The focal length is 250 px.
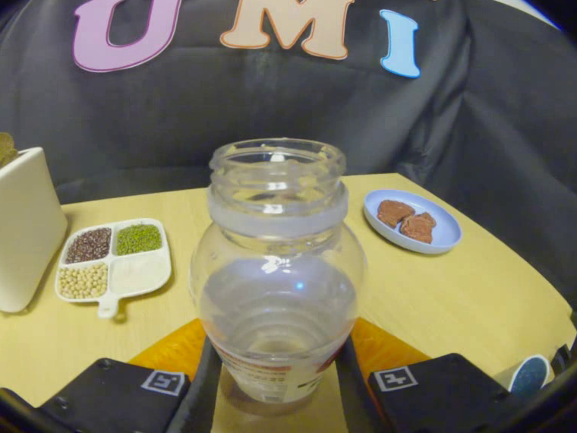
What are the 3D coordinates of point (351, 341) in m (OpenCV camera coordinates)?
(0.031, 0.070, 0.105)

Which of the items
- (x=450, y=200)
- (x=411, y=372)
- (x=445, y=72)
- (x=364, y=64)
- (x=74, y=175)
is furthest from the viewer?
(x=450, y=200)

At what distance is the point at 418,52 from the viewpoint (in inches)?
22.62

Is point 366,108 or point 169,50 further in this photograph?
point 366,108

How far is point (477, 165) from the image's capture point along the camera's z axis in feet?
2.524

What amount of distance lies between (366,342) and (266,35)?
0.637 meters

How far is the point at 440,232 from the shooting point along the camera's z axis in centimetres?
40.2

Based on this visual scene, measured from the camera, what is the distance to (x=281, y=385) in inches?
3.61

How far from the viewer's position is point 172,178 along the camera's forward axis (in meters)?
0.542

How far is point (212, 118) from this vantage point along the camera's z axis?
0.499m

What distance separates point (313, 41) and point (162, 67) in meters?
0.364

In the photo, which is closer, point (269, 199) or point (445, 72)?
point (269, 199)

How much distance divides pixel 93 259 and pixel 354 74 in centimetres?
72.8

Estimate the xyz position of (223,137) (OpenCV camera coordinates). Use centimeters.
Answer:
(-14.9, -20.8, 53.5)

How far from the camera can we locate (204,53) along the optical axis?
40.2 centimetres

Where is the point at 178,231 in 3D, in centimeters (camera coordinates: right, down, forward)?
(-15.3, 2.4, 32.4)

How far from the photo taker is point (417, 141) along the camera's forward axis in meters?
0.757

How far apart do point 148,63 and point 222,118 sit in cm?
23.7

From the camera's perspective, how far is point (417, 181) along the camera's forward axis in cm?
82.2

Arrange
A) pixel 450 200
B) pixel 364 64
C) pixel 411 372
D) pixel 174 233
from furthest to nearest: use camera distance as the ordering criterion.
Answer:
1. pixel 450 200
2. pixel 364 64
3. pixel 174 233
4. pixel 411 372

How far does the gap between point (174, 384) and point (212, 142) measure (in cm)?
55.6

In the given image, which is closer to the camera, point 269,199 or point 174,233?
point 269,199

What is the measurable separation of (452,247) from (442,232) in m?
0.070
